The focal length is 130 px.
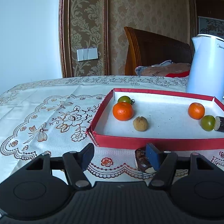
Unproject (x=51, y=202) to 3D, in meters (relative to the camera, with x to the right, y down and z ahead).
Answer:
(-0.028, 0.040, 0.042)

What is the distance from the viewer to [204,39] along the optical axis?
280 mm

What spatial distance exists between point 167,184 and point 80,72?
0.987 meters

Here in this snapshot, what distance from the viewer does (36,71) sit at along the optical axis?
78.9cm

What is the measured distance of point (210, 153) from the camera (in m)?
0.172

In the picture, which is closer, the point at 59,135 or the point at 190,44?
the point at 59,135

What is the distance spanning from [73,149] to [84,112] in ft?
0.417

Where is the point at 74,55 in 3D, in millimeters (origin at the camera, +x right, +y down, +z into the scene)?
(-281, -410, 850)

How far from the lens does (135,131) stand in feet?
0.797

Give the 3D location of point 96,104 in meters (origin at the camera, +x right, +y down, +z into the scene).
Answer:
(-0.043, -0.019, 0.351)

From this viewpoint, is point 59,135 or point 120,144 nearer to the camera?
point 120,144

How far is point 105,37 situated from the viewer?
0.950 m

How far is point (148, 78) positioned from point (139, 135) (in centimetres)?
41.9

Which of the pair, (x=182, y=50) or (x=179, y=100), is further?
(x=182, y=50)

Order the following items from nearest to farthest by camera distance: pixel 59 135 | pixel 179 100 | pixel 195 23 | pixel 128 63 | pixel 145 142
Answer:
pixel 145 142 < pixel 59 135 < pixel 179 100 < pixel 128 63 < pixel 195 23

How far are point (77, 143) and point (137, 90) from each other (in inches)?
8.43

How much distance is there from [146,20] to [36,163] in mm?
1648

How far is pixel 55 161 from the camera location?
88 mm

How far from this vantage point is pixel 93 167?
0.574 ft

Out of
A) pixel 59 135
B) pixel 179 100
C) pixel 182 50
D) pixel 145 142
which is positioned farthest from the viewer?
pixel 182 50

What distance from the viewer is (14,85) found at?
2.493 feet

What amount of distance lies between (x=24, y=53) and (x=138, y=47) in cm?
100.5

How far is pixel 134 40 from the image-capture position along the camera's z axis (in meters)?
1.083
